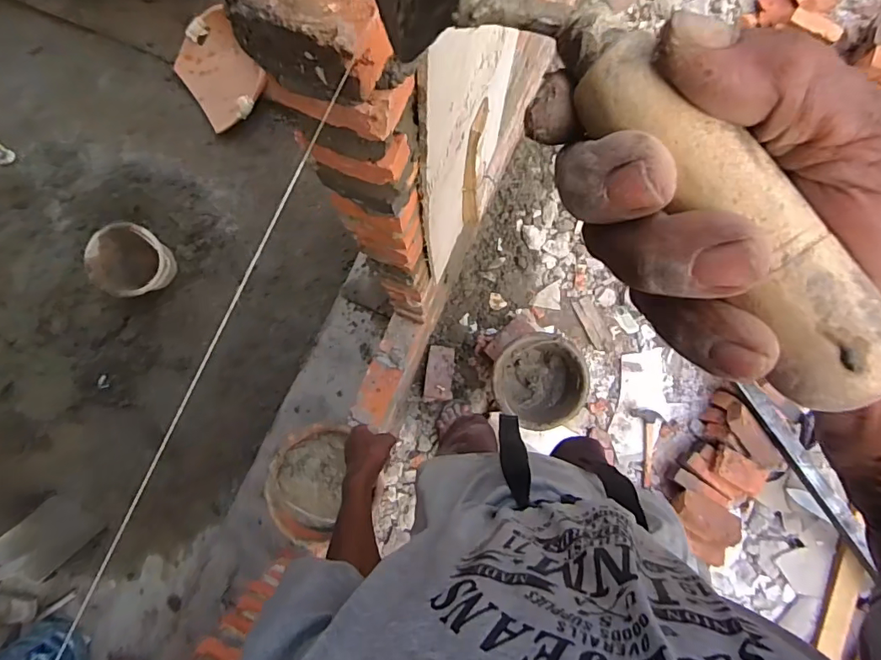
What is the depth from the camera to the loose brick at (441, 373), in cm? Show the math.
Opposite edges: (441, 345), (437, 401)
Physical size parallel to the image plane ≈ 16.5 cm
Apparent size = √((441 − 437)² + (401 − 345)²) = 56 px
Focal length ≈ 480 px
Distance from the camera = focal length × physical size ÷ apparent size = 480 × 16.5 ÷ 56 = 141.4 cm
